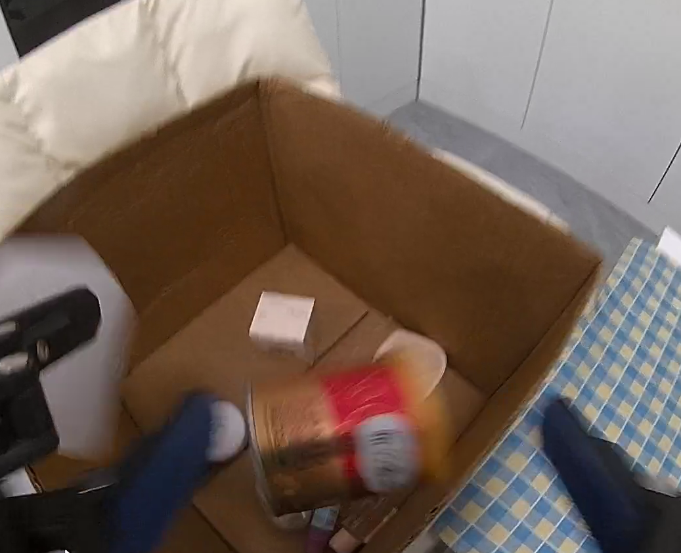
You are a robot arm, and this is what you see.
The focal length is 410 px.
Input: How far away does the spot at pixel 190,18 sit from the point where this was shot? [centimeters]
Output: 34.9 centimeters
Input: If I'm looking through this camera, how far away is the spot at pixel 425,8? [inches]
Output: 42.4 inches
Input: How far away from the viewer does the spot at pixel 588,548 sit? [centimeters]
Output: 22.3 centimeters
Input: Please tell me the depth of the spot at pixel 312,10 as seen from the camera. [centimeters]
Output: 84.5 centimeters
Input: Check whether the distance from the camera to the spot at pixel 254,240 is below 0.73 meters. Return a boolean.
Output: True
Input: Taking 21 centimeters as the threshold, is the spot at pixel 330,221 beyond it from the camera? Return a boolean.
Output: True
